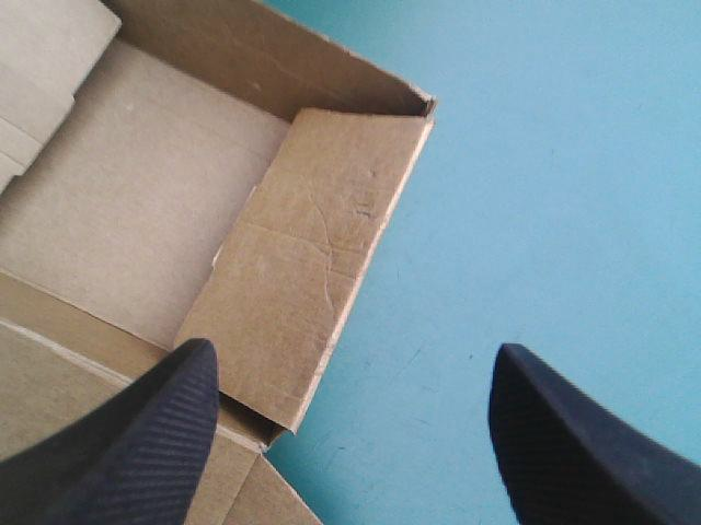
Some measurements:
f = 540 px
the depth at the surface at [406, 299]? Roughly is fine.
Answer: roughly 0.38 metres
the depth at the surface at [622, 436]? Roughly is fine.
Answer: roughly 0.08 metres
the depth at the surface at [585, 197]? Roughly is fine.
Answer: roughly 0.42 metres
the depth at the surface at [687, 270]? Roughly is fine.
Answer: roughly 0.42 metres
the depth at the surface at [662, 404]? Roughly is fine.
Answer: roughly 0.39 metres
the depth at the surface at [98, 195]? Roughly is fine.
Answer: roughly 0.35 metres
